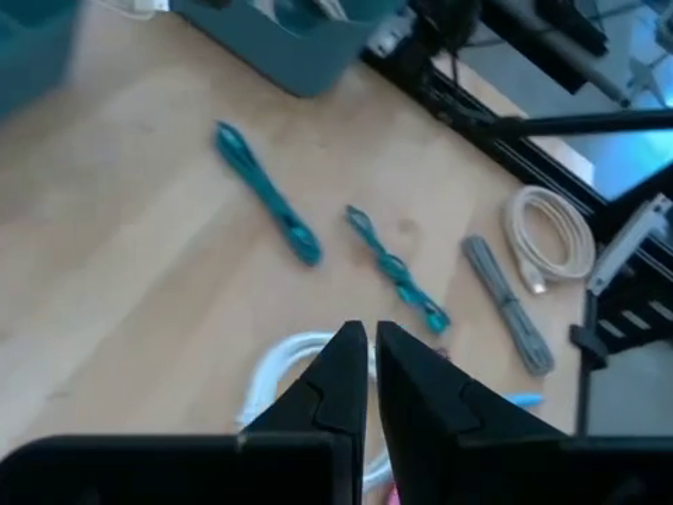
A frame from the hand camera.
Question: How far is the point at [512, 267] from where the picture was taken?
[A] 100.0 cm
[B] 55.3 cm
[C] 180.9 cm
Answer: [B] 55.3 cm

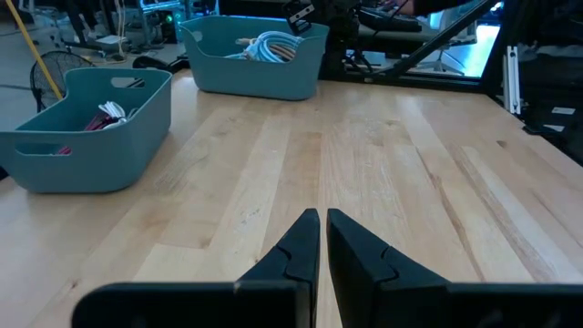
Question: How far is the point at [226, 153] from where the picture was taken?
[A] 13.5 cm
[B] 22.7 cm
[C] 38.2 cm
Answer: [C] 38.2 cm

